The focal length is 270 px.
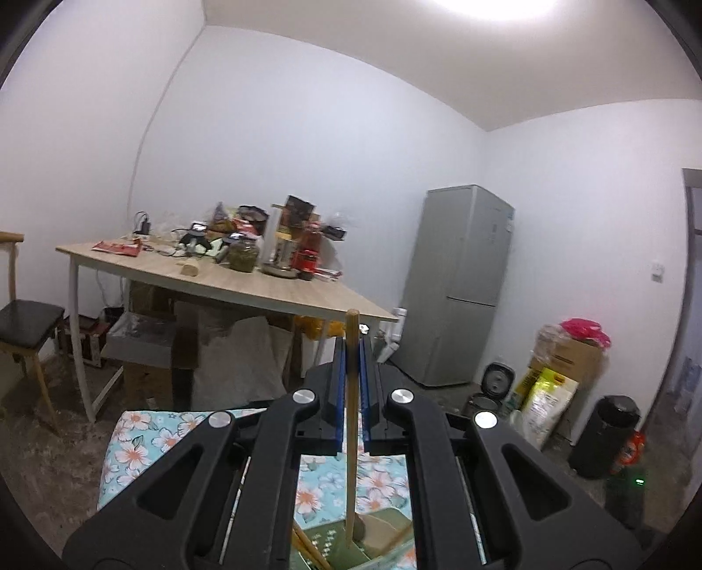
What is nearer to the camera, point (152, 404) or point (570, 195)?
point (152, 404)

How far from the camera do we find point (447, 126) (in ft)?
7.913

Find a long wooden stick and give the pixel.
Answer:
[351, 460]

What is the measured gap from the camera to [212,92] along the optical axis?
160.3 centimetres

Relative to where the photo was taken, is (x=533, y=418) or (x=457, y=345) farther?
(x=457, y=345)

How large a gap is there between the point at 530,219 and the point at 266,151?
7.591ft

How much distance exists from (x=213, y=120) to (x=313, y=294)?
177.6 cm

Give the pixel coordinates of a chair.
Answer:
[26,319]

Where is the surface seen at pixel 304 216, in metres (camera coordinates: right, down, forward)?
(-0.310, -0.401, 1.692)

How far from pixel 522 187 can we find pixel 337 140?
1772 mm

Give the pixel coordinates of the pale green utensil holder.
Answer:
(338, 545)

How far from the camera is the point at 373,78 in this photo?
81.30 inches

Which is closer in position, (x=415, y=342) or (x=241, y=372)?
(x=241, y=372)

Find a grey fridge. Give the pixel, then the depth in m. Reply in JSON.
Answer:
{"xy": [461, 285], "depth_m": 1.889}

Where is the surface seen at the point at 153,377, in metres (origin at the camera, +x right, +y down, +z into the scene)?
(-0.787, 0.390, 0.798)

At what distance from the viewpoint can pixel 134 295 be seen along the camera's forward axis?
3.741ft

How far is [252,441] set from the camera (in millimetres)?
65

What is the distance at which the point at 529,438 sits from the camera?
37.05 inches

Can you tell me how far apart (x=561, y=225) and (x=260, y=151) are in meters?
2.489

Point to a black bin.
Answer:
(607,433)

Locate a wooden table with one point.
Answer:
(263, 285)

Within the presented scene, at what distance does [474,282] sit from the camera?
6.360 ft

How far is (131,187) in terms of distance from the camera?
151.0 cm
